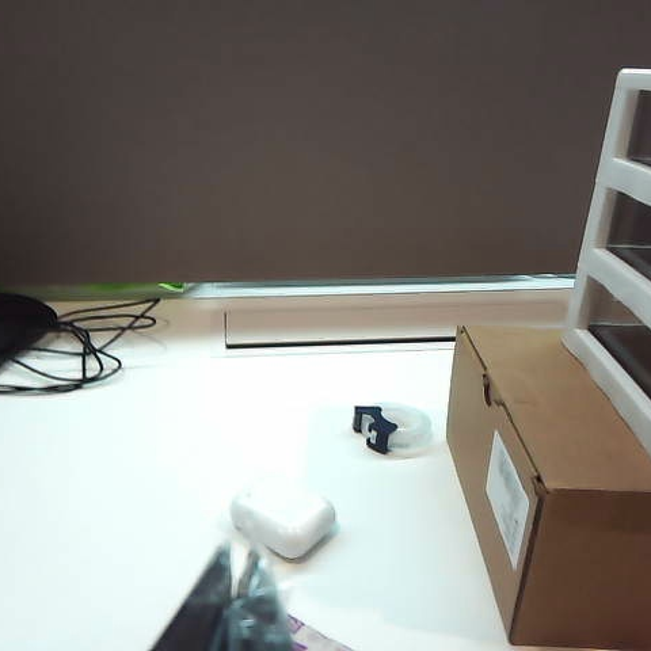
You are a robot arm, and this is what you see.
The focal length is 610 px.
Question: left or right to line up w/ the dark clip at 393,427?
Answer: Right, as far as I can tell.

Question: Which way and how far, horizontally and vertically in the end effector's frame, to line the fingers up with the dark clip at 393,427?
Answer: Shift 2.9 inches to the right and 7.4 inches down.

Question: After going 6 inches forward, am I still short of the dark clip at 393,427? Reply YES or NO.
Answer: YES

